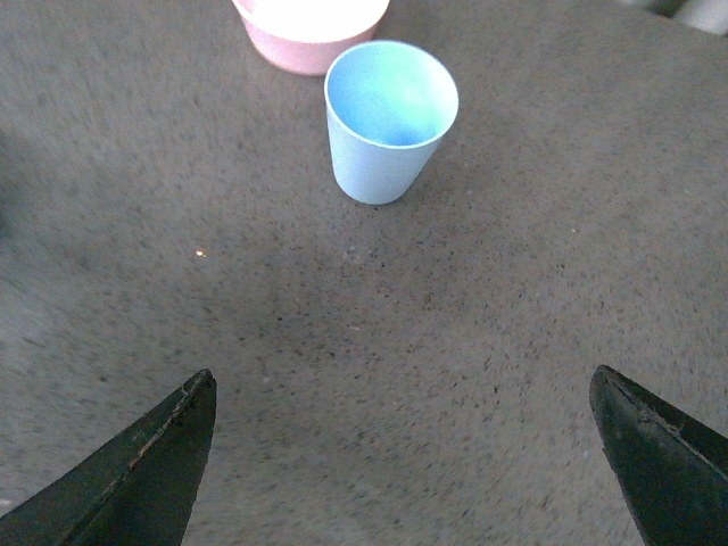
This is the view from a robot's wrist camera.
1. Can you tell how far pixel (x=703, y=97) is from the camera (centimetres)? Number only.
41.7
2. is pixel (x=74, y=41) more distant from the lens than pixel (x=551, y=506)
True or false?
True.
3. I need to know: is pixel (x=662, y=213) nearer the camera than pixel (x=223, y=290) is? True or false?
False.
